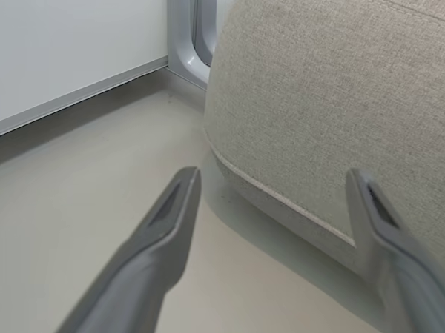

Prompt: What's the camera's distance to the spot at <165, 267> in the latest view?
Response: Approximately 8.0 centimetres.

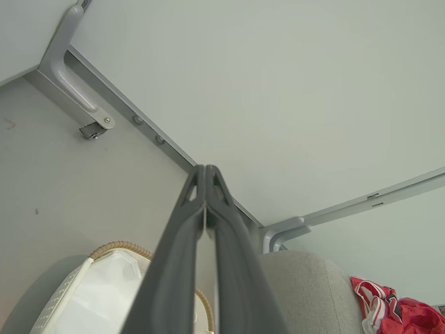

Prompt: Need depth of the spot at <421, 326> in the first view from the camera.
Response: Approximately 6.2 centimetres.

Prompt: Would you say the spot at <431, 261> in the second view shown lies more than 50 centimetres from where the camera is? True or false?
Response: True.

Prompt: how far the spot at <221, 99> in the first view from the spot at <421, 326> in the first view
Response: Approximately 33.0 centimetres.

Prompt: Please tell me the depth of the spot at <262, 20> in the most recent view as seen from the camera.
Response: Approximately 48.3 centimetres.

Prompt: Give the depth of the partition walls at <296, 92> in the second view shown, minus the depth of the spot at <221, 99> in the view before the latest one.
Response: 21.3 centimetres.

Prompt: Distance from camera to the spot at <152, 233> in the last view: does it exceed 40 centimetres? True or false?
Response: True.

